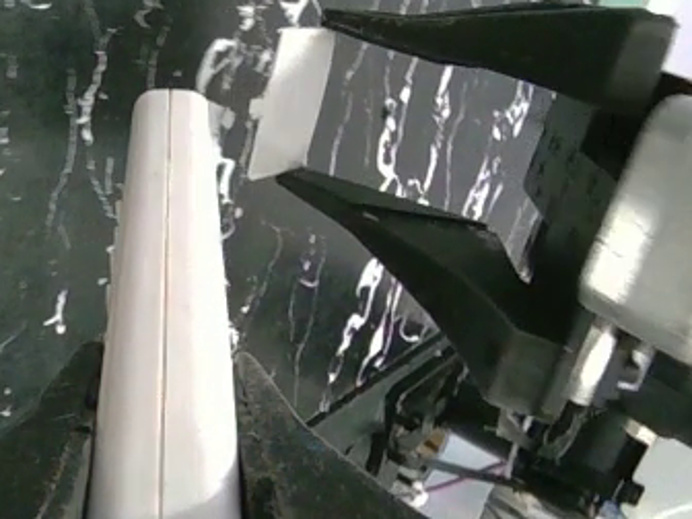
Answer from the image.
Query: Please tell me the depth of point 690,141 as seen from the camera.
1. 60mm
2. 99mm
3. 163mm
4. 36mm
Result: 3. 163mm
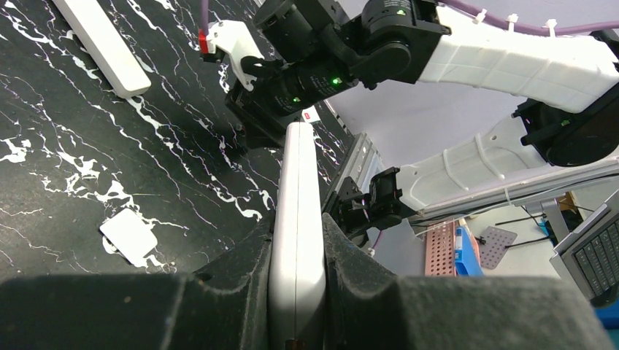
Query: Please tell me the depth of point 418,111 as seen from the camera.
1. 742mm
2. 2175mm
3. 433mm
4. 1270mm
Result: 1. 742mm
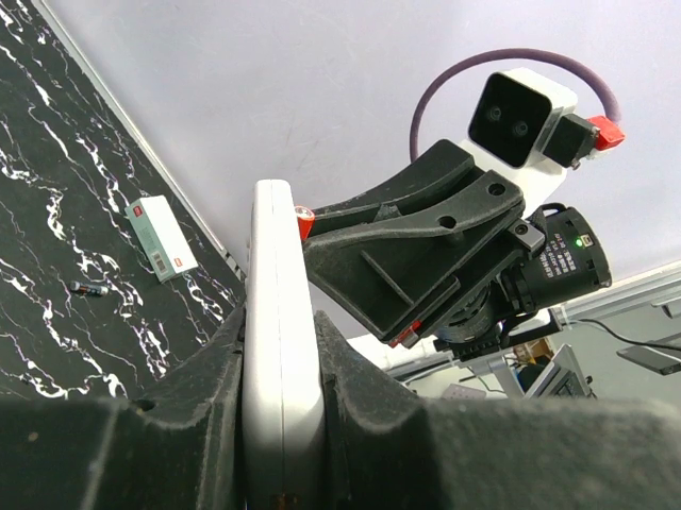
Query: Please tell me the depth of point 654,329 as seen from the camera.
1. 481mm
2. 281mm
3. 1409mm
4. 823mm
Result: 4. 823mm
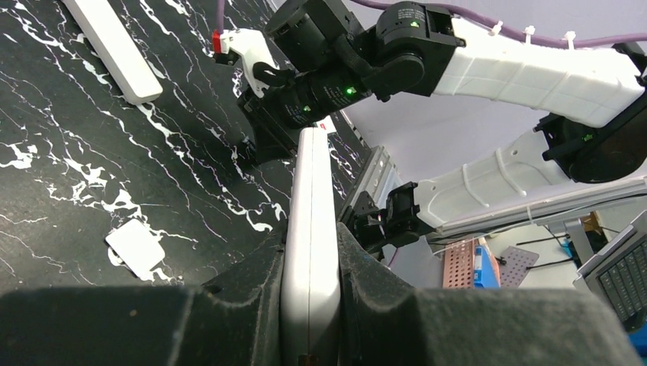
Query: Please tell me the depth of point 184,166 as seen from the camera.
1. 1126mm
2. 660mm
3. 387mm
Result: 3. 387mm
